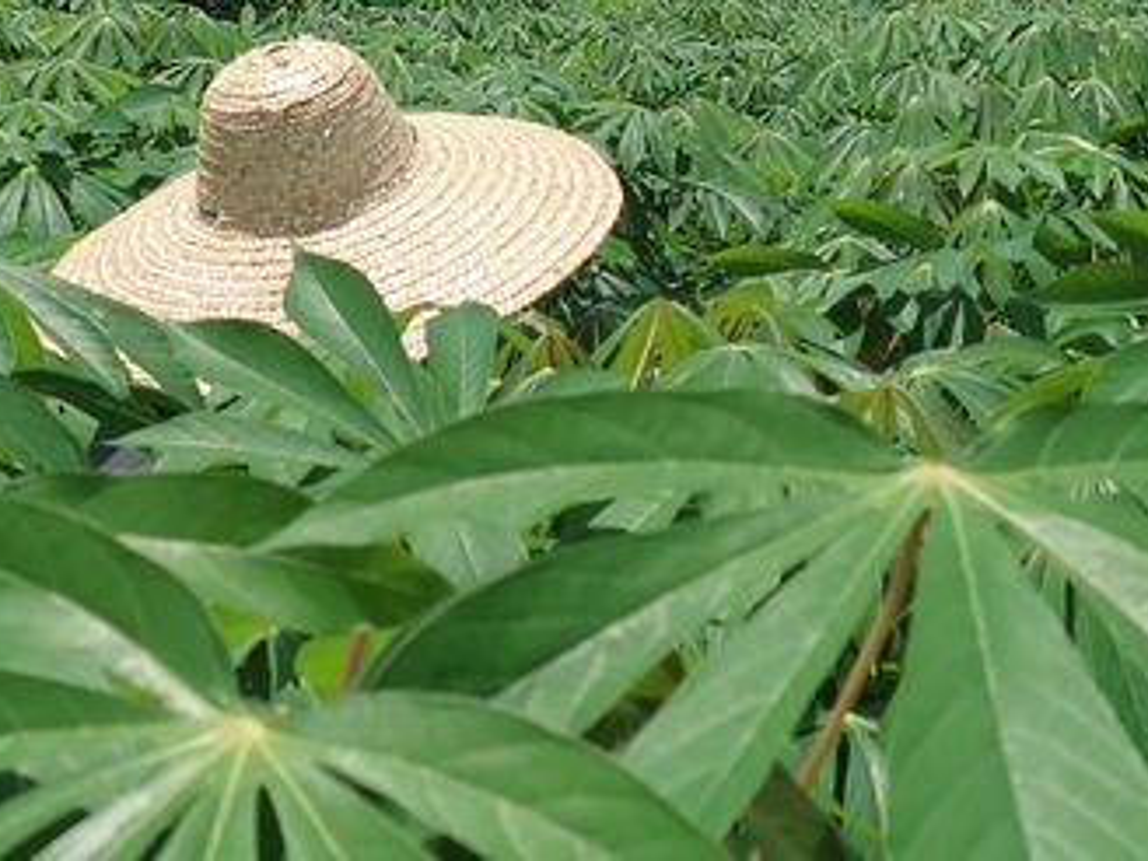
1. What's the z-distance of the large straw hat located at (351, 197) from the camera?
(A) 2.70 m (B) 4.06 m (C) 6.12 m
(A)
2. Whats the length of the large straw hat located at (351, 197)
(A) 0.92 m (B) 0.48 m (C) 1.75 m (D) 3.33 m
(B)
